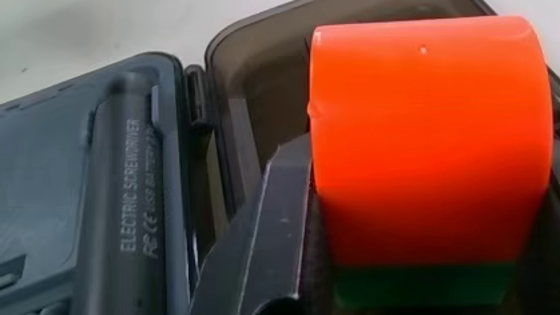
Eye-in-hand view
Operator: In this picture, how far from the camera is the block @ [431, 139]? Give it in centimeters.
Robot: 6.7
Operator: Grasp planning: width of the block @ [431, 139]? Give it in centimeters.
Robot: 3.1
